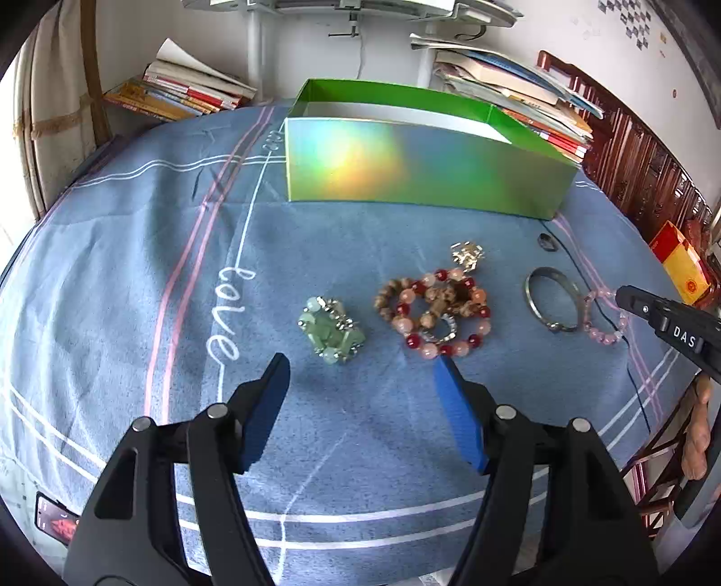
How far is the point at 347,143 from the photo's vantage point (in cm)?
17.7

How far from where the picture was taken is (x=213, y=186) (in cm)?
22.5

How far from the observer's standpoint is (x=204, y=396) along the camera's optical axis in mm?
112

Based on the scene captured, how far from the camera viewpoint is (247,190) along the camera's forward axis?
0.223 meters

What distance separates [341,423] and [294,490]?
39mm

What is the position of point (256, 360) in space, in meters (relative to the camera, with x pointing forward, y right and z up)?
(0.129, -0.052, -0.037)

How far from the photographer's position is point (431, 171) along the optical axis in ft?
0.655

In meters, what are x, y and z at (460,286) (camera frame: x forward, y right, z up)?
(0.153, 0.058, 0.000)

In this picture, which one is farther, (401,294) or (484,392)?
(401,294)

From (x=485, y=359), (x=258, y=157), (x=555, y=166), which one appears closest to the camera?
(x=485, y=359)

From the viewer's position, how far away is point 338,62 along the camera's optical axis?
45.0cm

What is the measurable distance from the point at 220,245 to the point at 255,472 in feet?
0.482

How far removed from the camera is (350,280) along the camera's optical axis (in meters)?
0.168

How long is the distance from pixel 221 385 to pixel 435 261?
6.00 inches

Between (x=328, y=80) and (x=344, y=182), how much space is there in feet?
0.663

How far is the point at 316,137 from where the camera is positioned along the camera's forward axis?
0.171 m

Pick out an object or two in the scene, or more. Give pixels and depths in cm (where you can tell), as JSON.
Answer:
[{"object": "white stand pole", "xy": [255, 50]}, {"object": "pink bracelet", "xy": [604, 316]}, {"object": "dark ring", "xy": [546, 242]}, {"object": "green stone bracelet", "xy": [331, 329]}, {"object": "green open box", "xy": [419, 167], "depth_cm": 19.7}]

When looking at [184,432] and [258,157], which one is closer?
[184,432]
